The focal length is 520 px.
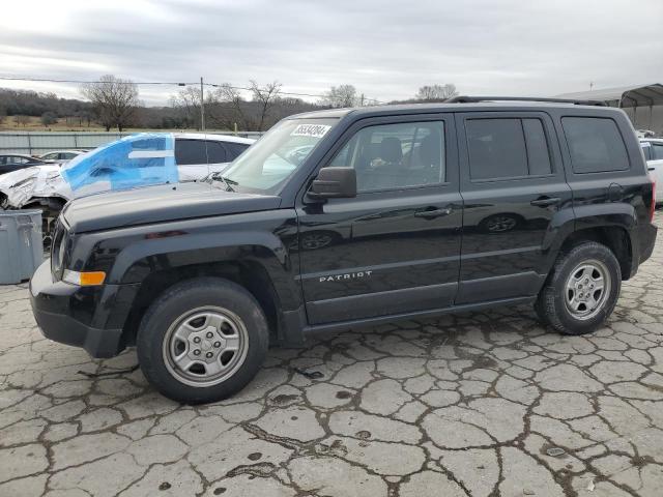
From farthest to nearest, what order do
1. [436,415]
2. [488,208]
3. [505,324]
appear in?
[505,324] → [488,208] → [436,415]

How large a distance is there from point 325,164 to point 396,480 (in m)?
1.94

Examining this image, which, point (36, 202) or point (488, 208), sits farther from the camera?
point (36, 202)

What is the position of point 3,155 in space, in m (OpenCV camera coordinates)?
(-12.41, -3.51, 19.77)

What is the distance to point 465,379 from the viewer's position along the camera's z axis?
3.65m

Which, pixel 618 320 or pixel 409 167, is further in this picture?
pixel 618 320

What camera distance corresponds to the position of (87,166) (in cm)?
766

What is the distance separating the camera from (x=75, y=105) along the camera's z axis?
51.1 meters

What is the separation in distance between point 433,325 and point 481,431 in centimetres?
174

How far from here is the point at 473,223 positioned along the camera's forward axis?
149 inches

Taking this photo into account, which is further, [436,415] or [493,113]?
[493,113]

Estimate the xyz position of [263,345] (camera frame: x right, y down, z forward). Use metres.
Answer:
(-0.43, 0.62, 3.33)

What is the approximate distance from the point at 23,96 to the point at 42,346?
5114 centimetres

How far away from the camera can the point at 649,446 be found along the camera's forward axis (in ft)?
9.30

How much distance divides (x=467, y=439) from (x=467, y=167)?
74.3 inches

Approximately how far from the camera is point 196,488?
2.54m

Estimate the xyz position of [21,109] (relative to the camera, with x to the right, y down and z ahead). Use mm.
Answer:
(-28899, -12978, 48625)

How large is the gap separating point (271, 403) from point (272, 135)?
2.14 meters

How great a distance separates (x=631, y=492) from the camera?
2482mm

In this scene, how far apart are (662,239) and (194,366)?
26.5 ft

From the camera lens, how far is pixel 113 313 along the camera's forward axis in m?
3.02

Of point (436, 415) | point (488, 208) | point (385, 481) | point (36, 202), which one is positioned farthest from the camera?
point (36, 202)

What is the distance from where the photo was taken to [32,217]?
629 cm
